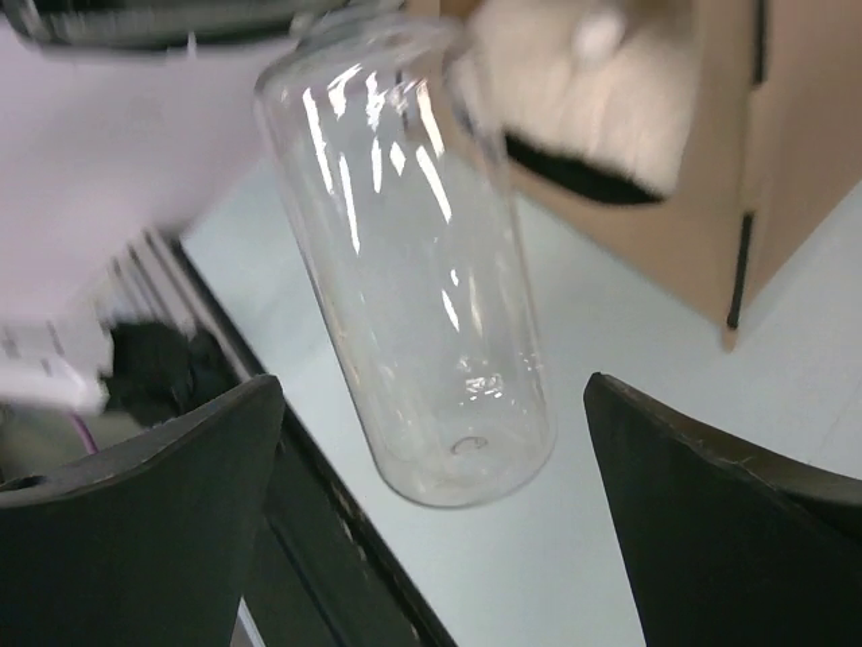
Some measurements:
In an image editor, if I drag the gripper horizontally until it overlaps the white pom-pom at pixel (600,34), which direction, left or right, do I drag?
Answer: right
If only the gripper can be moved, which way, left or right, should it go in the camera image to line up with the white pom-pom at pixel (600,34)?
Answer: right
